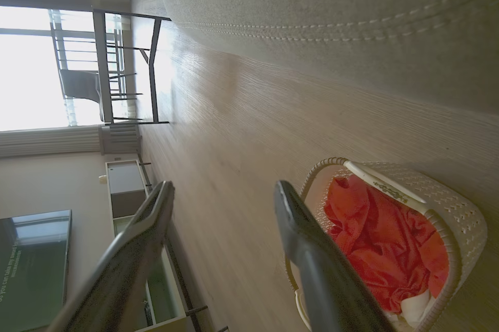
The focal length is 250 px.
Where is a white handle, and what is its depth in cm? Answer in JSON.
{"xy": [367, 173], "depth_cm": 31.9}
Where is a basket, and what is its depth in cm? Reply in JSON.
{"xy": [449, 210], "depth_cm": 26.9}
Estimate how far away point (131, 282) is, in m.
0.066
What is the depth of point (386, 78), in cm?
16.2
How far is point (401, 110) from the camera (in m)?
0.416
